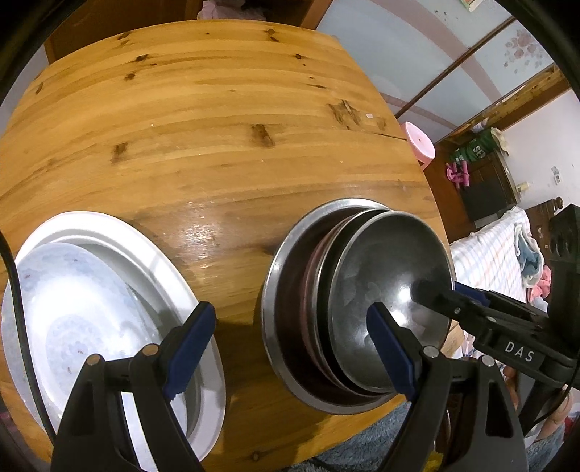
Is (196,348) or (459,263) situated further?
(459,263)

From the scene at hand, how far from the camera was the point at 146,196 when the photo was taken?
5.90 inches

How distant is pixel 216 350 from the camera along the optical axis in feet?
0.426

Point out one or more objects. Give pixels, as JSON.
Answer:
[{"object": "checked bedspread", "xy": [486, 254]}]

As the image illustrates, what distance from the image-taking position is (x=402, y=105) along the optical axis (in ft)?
3.156

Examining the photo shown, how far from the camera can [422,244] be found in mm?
140

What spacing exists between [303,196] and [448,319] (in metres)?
0.163

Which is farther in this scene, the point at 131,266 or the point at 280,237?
the point at 280,237

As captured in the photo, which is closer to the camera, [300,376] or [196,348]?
[196,348]

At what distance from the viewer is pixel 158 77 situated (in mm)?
173

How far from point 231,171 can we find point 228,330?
12.9 centimetres

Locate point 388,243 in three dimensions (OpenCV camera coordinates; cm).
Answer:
(6.6, -0.2, 13.8)

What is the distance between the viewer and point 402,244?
14.0 cm

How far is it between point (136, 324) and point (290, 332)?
105 mm

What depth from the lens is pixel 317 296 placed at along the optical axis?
0.355 feet

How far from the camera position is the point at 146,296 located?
0.421 ft

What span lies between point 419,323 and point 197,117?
26.7 centimetres

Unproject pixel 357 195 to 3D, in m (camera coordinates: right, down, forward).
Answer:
(0.071, -0.052, 0.218)
